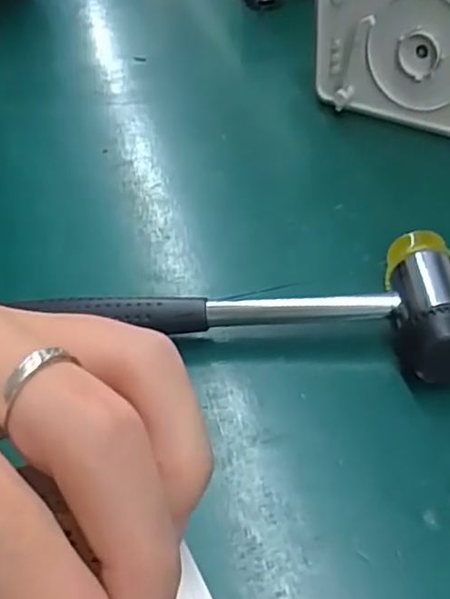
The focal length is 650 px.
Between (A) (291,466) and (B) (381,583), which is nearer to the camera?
(B) (381,583)

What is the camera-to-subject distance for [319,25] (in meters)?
0.477

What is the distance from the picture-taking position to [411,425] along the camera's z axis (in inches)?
11.04

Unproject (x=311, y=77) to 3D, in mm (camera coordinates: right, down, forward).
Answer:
(67, -170, 513)

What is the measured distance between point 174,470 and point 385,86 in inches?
16.04

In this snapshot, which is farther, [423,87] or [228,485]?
[423,87]

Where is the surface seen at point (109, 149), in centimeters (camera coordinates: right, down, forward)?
(-8.0, -10.4, 47.2)

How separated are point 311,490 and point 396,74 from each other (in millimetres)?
318

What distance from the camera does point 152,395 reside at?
0.124m

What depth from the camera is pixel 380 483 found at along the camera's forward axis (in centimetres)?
25.7

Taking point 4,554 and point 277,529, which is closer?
point 4,554

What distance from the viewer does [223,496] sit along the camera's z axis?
254mm

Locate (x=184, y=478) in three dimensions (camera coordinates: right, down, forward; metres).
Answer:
(-0.008, 0.035, 0.125)

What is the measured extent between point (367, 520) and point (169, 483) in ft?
0.486

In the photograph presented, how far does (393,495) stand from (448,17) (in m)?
0.312

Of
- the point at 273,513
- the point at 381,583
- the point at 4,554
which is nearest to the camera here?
the point at 4,554

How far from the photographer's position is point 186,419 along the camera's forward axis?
0.126 meters

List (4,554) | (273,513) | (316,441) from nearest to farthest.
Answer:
(4,554) → (273,513) → (316,441)

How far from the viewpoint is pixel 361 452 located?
0.272m

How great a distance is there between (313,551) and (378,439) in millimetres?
62

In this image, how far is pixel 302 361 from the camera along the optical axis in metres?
0.335

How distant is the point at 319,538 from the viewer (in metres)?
0.241
